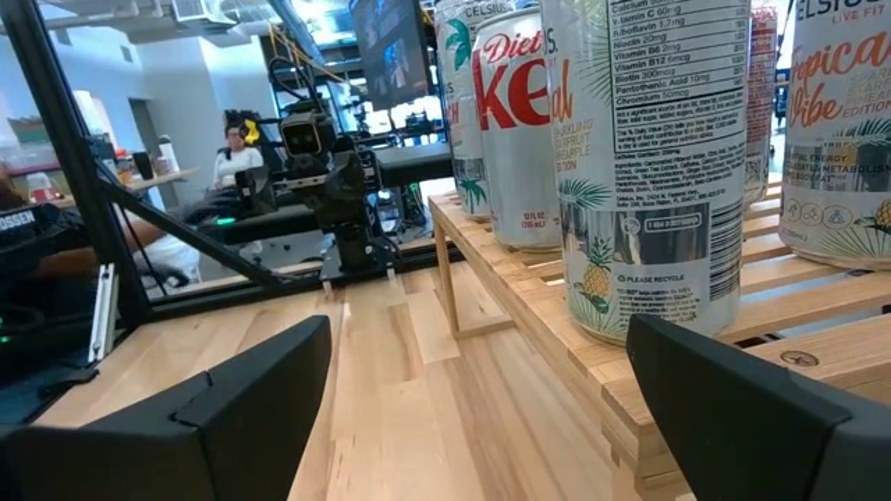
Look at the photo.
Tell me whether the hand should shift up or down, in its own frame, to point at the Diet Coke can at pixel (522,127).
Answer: up
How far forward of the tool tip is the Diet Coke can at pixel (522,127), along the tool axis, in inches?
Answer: 5.4
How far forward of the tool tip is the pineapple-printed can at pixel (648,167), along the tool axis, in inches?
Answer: 1.2
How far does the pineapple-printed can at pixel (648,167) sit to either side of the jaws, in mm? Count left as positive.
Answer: -47
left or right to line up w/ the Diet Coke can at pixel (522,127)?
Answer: right
